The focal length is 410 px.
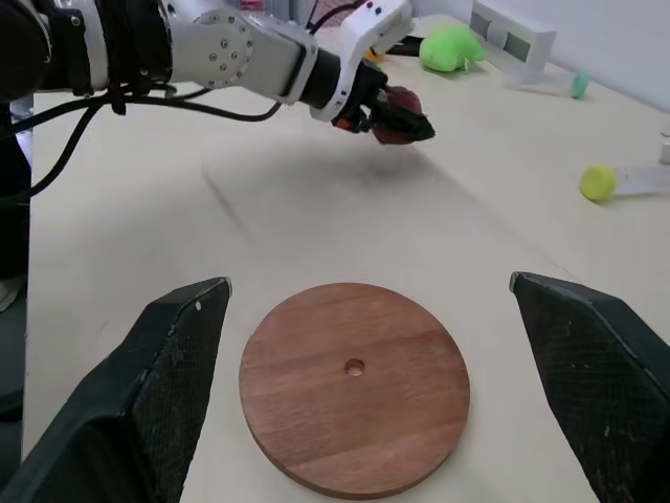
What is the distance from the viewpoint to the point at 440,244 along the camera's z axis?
0.37m

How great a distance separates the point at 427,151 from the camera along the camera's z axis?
1.587 feet

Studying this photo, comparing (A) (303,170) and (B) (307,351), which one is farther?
(A) (303,170)

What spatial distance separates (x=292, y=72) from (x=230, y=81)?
5.4 centimetres

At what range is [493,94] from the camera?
0.61 m

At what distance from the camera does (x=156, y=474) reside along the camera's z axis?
6.2 cm

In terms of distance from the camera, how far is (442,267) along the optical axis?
345mm

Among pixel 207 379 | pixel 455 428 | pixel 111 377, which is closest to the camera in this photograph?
pixel 111 377

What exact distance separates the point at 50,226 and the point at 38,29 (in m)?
0.19

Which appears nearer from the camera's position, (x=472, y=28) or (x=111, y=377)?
(x=111, y=377)

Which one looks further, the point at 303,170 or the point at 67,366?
the point at 303,170

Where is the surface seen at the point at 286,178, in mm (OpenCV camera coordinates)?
(-45, -75, 426)

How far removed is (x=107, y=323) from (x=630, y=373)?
30.5 cm

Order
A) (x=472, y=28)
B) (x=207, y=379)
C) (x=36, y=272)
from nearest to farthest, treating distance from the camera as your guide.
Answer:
(x=207, y=379) < (x=36, y=272) < (x=472, y=28)

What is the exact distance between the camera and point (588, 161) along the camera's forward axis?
493 millimetres

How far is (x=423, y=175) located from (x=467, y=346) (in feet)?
0.71

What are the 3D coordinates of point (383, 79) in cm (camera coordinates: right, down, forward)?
(5.1, -16.5, 39.9)

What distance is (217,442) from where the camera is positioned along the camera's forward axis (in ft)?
0.77

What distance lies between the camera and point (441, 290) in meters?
0.33

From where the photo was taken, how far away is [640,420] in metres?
0.06

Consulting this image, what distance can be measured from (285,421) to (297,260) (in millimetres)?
140

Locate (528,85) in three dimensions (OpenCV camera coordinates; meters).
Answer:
(0.307, -0.258, 0.643)

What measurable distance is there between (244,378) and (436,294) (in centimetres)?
15.6
